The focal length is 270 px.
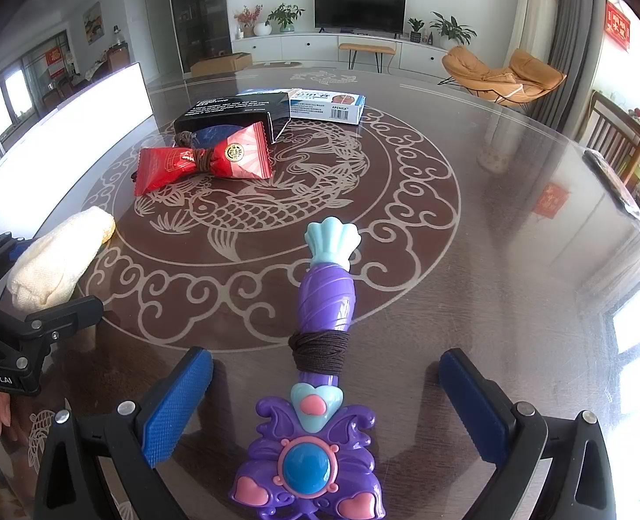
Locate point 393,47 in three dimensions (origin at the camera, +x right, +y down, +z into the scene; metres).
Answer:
(0.677, -2.012, 1.871)

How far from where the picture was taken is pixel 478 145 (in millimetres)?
241

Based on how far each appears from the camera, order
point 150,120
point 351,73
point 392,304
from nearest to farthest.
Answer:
point 392,304 < point 150,120 < point 351,73

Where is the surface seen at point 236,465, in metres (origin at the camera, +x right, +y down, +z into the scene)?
(-0.035, 0.085, 0.084)

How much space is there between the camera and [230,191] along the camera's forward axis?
18.6 cm

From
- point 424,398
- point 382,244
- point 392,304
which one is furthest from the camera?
point 382,244

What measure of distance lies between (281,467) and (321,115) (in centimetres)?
28.2

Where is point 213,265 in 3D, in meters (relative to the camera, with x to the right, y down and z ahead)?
(-0.061, 0.002, 0.146)

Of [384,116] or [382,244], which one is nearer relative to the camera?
[382,244]

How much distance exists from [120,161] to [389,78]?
443mm

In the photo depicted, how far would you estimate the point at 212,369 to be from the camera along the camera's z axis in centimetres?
10.8

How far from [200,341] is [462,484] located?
5.55 inches

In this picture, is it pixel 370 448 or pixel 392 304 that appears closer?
pixel 370 448

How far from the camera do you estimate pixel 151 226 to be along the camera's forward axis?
0.169 meters

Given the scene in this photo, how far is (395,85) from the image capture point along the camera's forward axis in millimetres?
363

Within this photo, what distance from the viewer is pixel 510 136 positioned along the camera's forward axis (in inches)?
10.85

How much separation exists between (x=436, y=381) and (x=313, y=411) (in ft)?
0.201

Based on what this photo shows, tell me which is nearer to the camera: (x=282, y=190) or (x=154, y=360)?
(x=154, y=360)

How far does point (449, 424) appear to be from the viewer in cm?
9.2

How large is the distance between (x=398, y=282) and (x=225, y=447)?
11.6 cm

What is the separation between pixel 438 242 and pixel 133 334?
0.187 metres

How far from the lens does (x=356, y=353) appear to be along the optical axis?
11.5 cm

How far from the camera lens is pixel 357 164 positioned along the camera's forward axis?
0.670 ft
